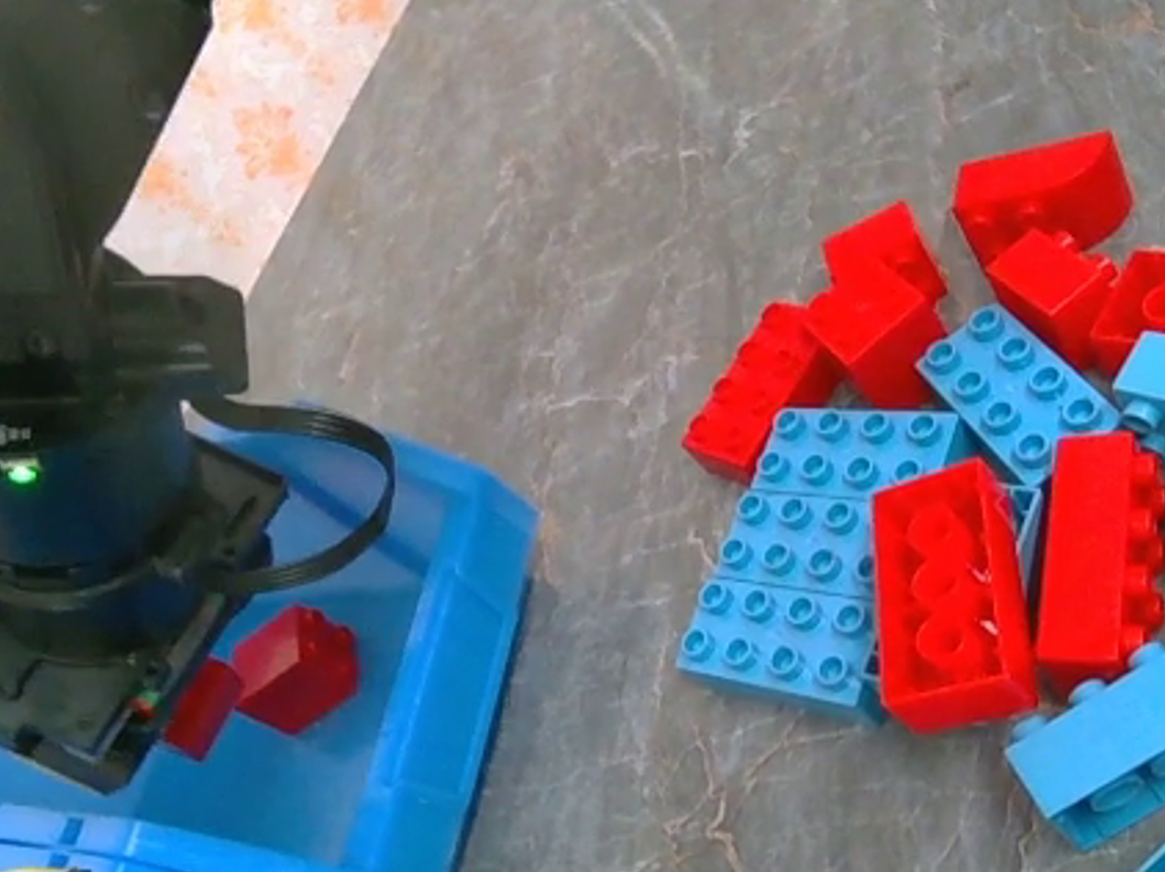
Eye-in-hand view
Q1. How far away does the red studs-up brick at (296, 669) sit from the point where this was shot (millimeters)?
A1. around 424 mm

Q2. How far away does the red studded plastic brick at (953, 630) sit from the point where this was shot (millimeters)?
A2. around 264 mm

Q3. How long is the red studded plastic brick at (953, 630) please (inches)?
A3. around 2.6 in

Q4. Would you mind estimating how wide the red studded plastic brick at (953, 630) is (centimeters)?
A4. around 3.5 cm

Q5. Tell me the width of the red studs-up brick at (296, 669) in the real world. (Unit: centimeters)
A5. around 5.2 cm

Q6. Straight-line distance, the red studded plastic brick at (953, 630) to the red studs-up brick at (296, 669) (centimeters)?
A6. around 26.4 cm

